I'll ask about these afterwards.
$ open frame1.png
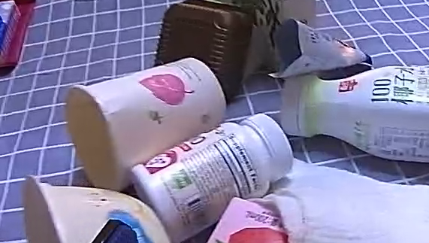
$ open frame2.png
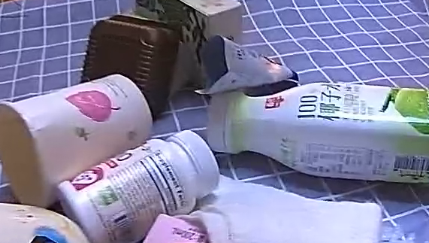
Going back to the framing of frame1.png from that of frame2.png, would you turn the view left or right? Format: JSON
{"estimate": "left"}

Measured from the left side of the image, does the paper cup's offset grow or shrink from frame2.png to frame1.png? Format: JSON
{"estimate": "grow"}

